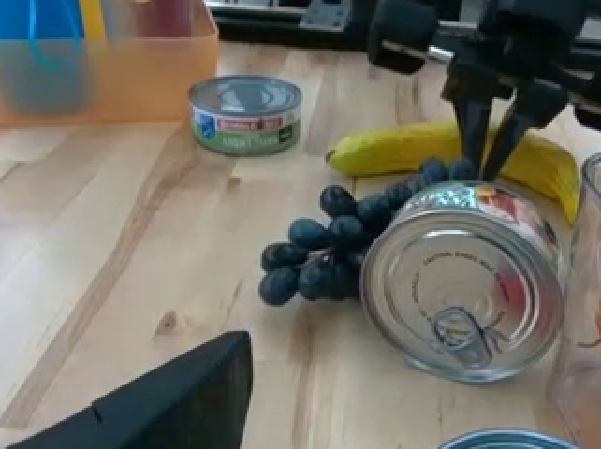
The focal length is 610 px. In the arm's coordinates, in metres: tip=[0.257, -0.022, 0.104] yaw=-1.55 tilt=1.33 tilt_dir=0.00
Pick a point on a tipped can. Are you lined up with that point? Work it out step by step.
Tipped can: at (467, 287)
Spot straight below the gripper: below the picture
Offset right in the picture ≈ 0.031 m
Offset up in the picture ≈ 0.118 m
Picture right, in the arm's axes = (cos(yaw), sin(yaw)) = (cos(-1.55), sin(-1.55)) = (0.021, -1.000)
Picture up, in the arm's axes = (-sin(yaw), cos(yaw)) = (1.000, 0.021)
Move = offset right × picture right + offset up × picture up = 0.031 × (0.021, -1.000) + 0.118 × (1.000, 0.021) = (0.119, -0.029) m
New position = tip + move = (0.257, -0.022) + (0.119, -0.029) = (0.376, -0.051) m
Length of the move = √(0.119² + (-0.029)²) = 0.122 m
Lined up (within 0.02 m)? 0.122 ≥ 0.02, so no
